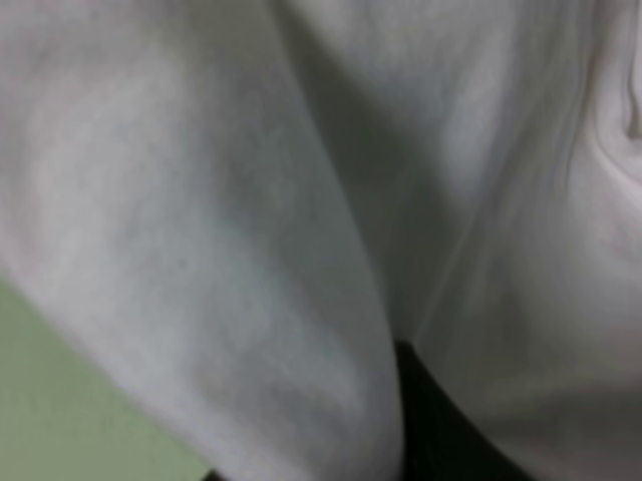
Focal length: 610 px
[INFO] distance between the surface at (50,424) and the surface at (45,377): 14 mm.
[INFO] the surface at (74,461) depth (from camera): 182 mm.
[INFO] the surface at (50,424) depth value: 184 mm.
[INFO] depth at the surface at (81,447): 181 mm.
